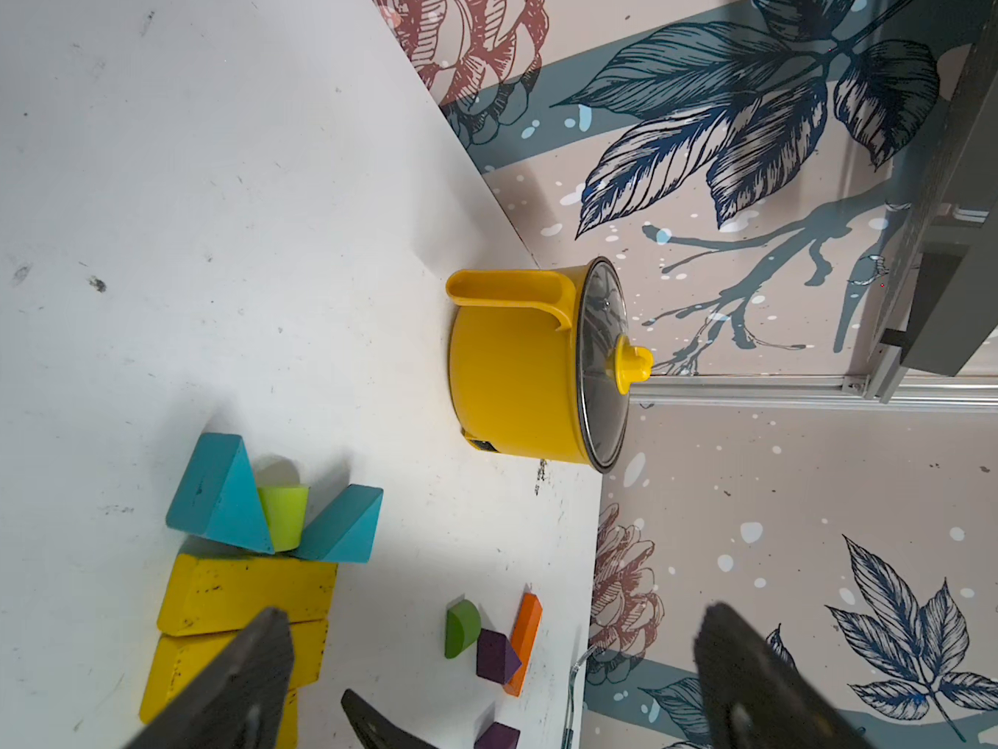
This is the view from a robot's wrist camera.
[request] Rotating the image by a half turn, which half holds the teal triangle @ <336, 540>, right or left?
[reply] right
[request] Would shifting the gripper to the left, as the camera sees it, shrink its sideways misalignment with the teal triangle?
[reply] yes
[request] Do you disagree or agree: the gripper isn't to the right of the yellow block @ <218, 595> in the wrist camera image.
[reply] disagree
